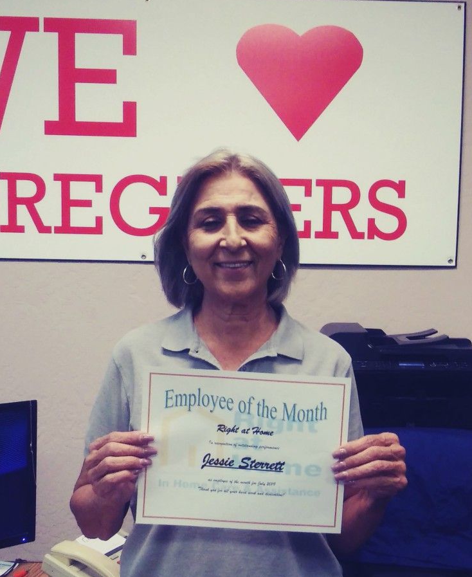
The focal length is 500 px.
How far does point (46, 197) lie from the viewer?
161cm

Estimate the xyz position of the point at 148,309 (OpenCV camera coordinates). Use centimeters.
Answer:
(-29, 7, 166)

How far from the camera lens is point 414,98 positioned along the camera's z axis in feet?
5.28

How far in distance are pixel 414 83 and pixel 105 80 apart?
989mm

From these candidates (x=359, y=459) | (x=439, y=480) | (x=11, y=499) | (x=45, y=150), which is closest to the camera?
(x=359, y=459)

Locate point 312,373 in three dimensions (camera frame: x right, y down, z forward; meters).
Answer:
(0.14, 0.15, 0.91)

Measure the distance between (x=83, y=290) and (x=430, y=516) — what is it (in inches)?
46.7

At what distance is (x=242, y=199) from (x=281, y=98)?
2.69 ft

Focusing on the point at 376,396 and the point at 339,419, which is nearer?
the point at 339,419

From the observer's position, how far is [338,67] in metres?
1.60

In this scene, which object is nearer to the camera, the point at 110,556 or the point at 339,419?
the point at 339,419

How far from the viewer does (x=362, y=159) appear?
1.62 meters

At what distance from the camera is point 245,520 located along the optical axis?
0.82 metres

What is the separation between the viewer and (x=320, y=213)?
163 cm

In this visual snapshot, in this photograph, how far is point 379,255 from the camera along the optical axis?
1647mm

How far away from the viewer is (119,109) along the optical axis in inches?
62.5

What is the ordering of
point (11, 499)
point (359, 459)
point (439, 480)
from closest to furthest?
point (359, 459)
point (439, 480)
point (11, 499)

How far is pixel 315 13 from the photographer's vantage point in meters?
1.59

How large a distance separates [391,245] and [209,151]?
0.67m

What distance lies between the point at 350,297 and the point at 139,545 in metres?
1.05

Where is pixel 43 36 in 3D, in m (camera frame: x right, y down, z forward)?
(-0.61, -0.79, 1.57)

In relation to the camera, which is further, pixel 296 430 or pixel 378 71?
pixel 378 71

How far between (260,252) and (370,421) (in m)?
0.71
